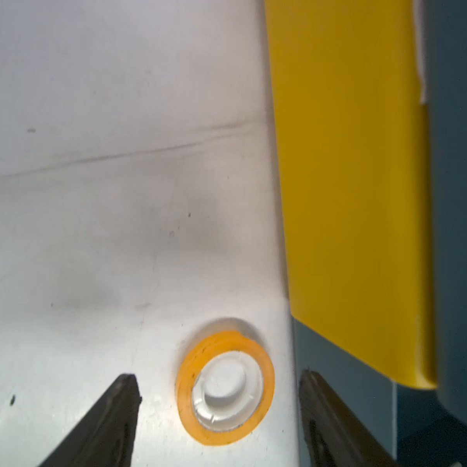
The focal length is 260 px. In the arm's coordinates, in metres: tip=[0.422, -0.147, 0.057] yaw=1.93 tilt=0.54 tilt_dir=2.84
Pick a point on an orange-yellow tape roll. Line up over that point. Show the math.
Orange-yellow tape roll: at (228, 341)
Spot straight below the gripper: (181, 337)
Gap right in the image ≈ 0.024 m
Gap up in the image ≈ -0.002 m
Image right, in the arm's axes = (cos(yaw), sin(yaw)) = (cos(1.93), sin(1.93)) = (-0.352, 0.936)
Image up, in the arm's axes = (-sin(yaw), cos(yaw)) = (-0.936, -0.352)
Move = gap right × image right + gap up × image up = 0.024 × (-0.352, 0.936) + (-0.002) × (-0.936, -0.352) = (-0.007, 0.023) m
Target = tip + move = (0.422, -0.147) + (-0.007, 0.023) = (0.415, -0.124) m
Length of the move = √((-0.007)² + 0.023²) = 0.024 m
Lined up to begin with (within 0.02 m)? 0.024 ≥ 0.02, so no
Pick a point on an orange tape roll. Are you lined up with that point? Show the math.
Orange tape roll: at (225, 373)
Spot straight below the gripper: (181, 337)
Gap right in the image ≈ 0.025 m
Gap up in the image ≈ -0.022 m
Image right, in the arm's axes = (cos(yaw), sin(yaw)) = (cos(1.93), sin(1.93)) = (-0.352, 0.936)
Image up, in the arm's axes = (-sin(yaw), cos(yaw)) = (-0.936, -0.352)
Move = gap right × image right + gap up × image up = 0.025 × (-0.352, 0.936) + (-0.022) × (-0.936, -0.352) = (0.012, 0.031) m
Target = tip + move = (0.422, -0.147) + (0.012, 0.031) = (0.434, -0.116) m
Length of the move = √(0.012² + 0.031²) = 0.033 m
Lined up (within 0.02 m)? 0.033 ≥ 0.02, so no
